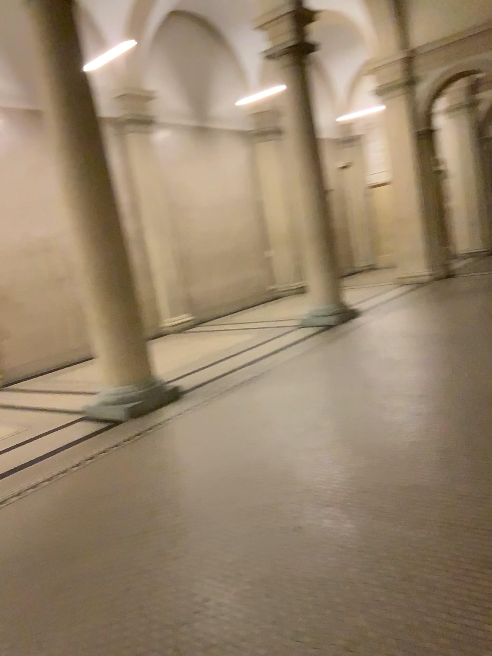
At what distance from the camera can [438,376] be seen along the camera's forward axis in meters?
4.66

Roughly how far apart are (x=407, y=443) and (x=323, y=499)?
0.84m

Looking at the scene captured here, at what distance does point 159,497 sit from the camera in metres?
3.34

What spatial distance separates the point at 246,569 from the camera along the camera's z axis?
7.96ft

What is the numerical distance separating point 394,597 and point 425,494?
0.81 m

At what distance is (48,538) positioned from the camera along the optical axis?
10.0ft

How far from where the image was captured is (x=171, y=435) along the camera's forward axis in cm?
452

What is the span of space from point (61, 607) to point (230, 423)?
2.32m

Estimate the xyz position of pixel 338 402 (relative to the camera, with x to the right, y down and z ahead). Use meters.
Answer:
(0.78, 0.68, 4.53)

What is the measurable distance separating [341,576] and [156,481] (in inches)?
65.5

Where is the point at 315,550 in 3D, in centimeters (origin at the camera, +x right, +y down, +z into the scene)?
(32, 104, 247)

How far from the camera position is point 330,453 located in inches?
139

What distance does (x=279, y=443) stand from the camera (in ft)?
12.8

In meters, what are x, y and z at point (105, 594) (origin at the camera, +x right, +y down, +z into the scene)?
(-0.62, 1.22, 2.43)

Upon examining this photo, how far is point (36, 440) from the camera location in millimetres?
4895

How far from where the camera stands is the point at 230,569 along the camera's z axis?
245 centimetres
